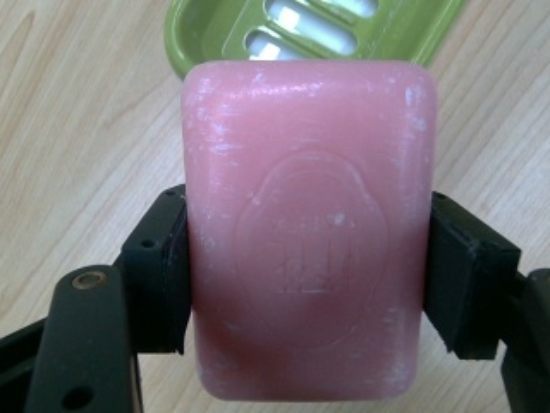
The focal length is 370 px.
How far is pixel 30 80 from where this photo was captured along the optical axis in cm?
17.5

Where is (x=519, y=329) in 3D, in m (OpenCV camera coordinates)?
(0.043, 0.021, 0.066)

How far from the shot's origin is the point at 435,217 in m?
0.08

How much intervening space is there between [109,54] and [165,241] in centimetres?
14.3

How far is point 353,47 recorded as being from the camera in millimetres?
159

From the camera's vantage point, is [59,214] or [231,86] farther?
[59,214]

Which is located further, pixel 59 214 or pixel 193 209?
pixel 59 214

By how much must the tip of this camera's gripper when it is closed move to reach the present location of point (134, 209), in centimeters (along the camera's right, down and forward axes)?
(-7.5, -0.6, 6.7)

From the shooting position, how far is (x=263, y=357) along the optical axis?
0.247ft

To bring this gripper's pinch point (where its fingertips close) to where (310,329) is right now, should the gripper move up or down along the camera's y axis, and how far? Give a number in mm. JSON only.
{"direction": "down", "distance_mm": 17}

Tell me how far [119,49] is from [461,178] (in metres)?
0.17

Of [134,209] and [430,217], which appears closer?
[430,217]

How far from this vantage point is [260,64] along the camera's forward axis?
67 mm

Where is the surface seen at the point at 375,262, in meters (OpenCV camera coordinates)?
(0.019, 0.011, 0.071)

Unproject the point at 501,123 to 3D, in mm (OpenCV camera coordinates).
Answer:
(102, -37, 170)

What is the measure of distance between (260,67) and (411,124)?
2.9 centimetres

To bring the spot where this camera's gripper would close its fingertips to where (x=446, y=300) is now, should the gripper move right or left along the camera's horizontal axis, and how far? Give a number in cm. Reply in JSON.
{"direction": "right", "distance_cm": 2.7}

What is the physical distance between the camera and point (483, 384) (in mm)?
184

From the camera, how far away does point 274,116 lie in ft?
0.21

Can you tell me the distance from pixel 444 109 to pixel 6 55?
209mm

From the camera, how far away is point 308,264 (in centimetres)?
7.0

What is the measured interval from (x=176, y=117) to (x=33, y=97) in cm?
7.2

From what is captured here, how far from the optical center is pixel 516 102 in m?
0.17

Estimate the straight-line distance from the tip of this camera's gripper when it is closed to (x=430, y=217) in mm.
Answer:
45

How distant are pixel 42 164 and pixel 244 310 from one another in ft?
0.52
